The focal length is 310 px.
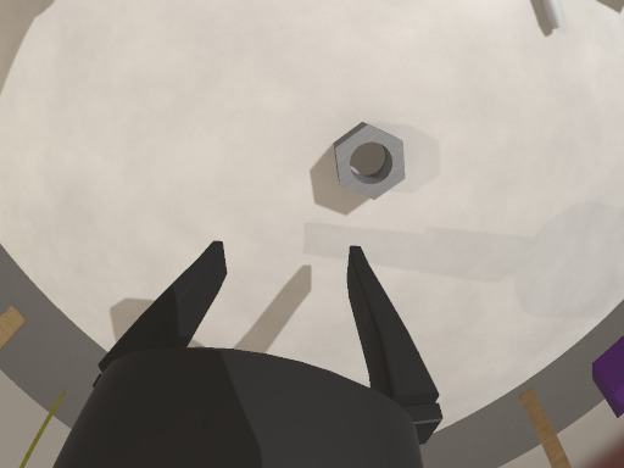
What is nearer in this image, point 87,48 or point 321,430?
point 321,430

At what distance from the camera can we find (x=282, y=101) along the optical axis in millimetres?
143

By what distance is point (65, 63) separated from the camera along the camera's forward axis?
0.412 ft

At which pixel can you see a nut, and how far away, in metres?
(374, 179), 0.149 metres

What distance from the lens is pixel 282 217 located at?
170 millimetres

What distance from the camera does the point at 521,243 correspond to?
0.175m

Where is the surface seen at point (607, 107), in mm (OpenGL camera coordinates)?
(206, 88, -128)

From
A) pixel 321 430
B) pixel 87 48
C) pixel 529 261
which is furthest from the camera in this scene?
pixel 529 261

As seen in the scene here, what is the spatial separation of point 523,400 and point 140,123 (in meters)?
2.736

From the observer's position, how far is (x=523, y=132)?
143 millimetres

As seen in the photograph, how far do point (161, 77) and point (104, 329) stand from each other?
8.43 inches

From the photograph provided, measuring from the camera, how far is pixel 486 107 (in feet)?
0.457

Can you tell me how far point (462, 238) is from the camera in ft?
0.571

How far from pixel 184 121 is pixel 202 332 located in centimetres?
14.9

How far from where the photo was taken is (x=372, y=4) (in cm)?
11.9

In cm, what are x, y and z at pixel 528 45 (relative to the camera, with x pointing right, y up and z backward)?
(12.4, 10.8, -12.0)

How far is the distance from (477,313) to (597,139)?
159mm

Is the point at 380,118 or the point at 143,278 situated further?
the point at 143,278
